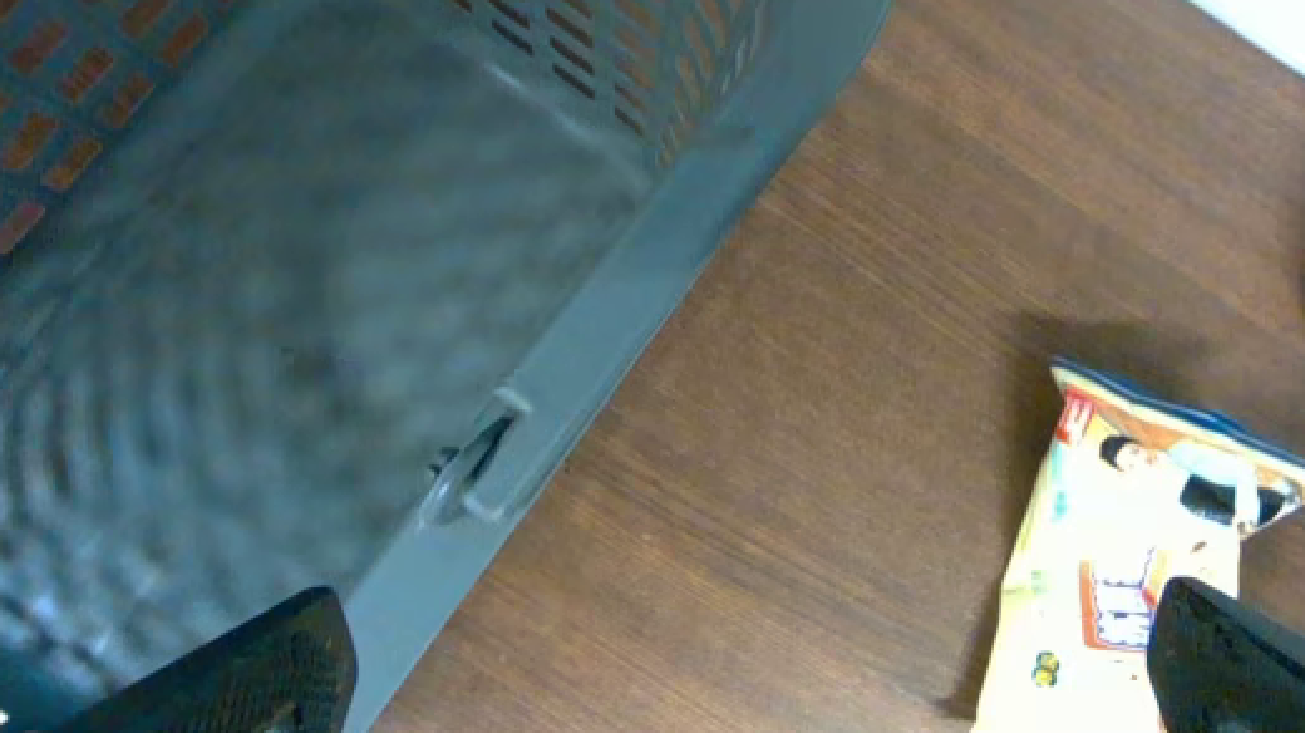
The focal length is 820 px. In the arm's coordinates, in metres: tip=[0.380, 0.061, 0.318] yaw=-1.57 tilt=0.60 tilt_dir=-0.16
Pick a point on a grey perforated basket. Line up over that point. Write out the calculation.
Grey perforated basket: pixel (380, 126)
Spot straight below the gripper: (687, 491)
Error right in the image ≈ -0.153 m
Error up in the image ≈ 0.175 m
Image right, in the arm's axes = (cos(yaw), sin(yaw)) = (cos(-1.57), sin(-1.57)) = (0.001, -1.000)
Image up, in the arm's axes = (-sin(yaw), cos(yaw)) = (1.000, 0.001)
Move = error right × image right + error up × image up = -0.153 × (0.001, -1.000) + 0.175 × (1.000, 0.001) = (0.175, 0.153) m
Goal = tip + move = (0.380, 0.061) + (0.175, 0.153) = (0.555, 0.214) m
Length of the move = √(0.175² + 0.153²) = 0.232 m
Lined up before the move (within 0.02 m)? 0.232 ≥ 0.02, so no
